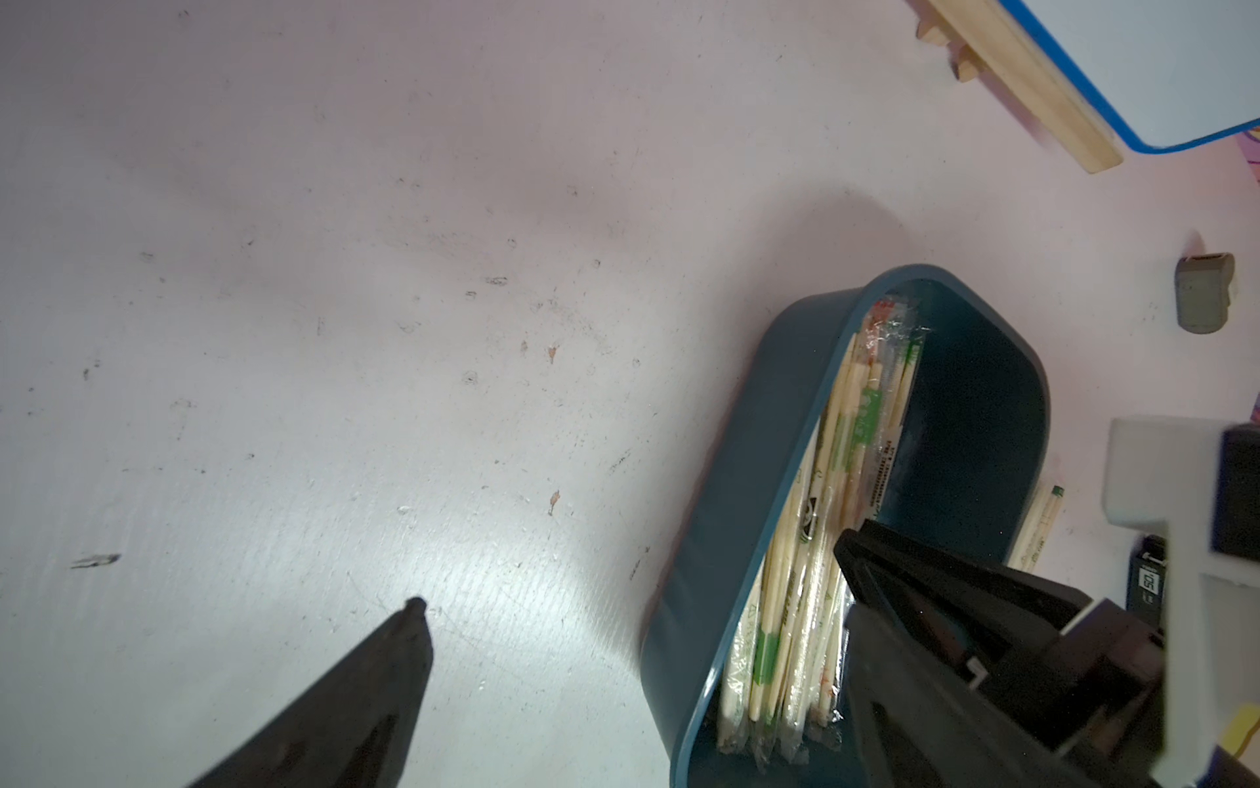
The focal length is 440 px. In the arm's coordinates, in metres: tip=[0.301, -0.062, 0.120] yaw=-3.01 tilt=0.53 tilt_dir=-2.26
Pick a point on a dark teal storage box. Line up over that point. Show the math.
Dark teal storage box: at (978, 414)
Where the gripper would land: (534, 483)
Error right in the image ≈ 0.249 m
Error up in the image ≈ 0.019 m
Image right, in the arm's axes = (cos(yaw), sin(yaw)) = (cos(-3.01), sin(-3.01)) = (-0.991, -0.131)
Image up, in the arm's axes = (-sin(yaw), cos(yaw)) = (0.131, -0.991)
Move = error right * image right + error up * image up = 0.249 * (-0.991, -0.131) + 0.019 * (0.131, -0.991) = (-0.244, -0.051) m
Target = tip + move = (0.301, -0.062) + (-0.244, -0.051) = (0.057, -0.113) m
Length of the move = sqrt((-0.244)^2 + (-0.051)^2) = 0.249 m
Lined up before moving (within 0.02 m)? 0.249 >= 0.02, so no
